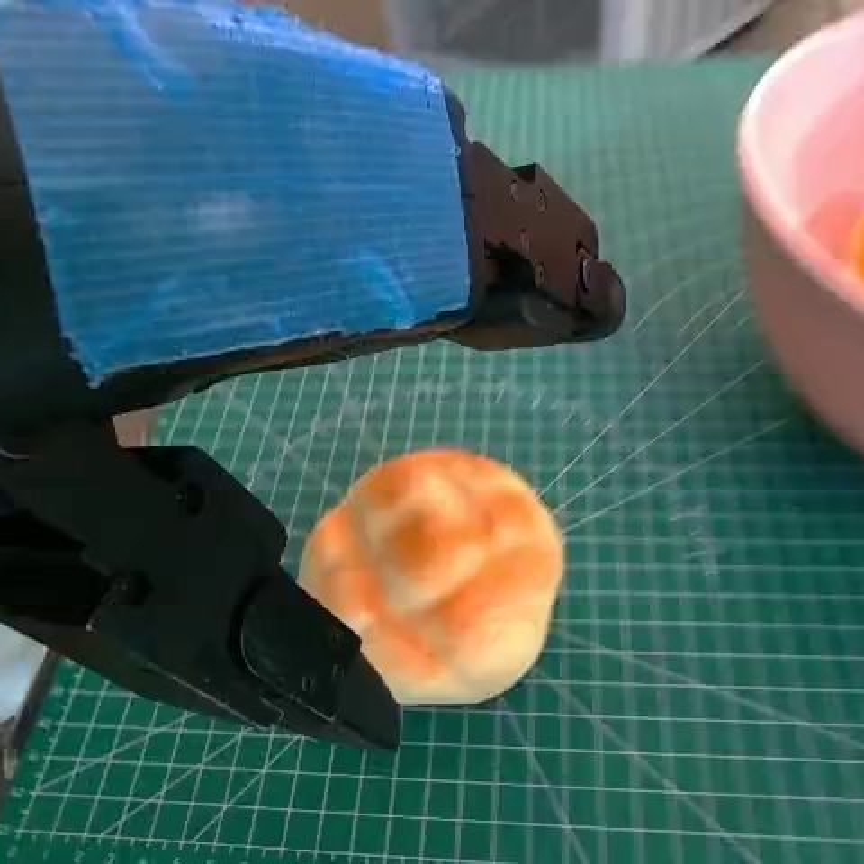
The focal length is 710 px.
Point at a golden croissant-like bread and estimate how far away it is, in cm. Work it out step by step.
Position in the image: (436, 558)
Endpoints: (366, 476), (527, 669)
Span in the image = sqrt((527 - 366)^2 + (669 - 476)^2) = 251 px
Real span ≈ 6.8 cm
Distance from the camera = focal length * real span / span in the image = 710 * 6.8 / 251 = 19.2 cm
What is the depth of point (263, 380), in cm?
29.5
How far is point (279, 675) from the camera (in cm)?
8.8
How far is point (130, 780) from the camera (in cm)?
20.6
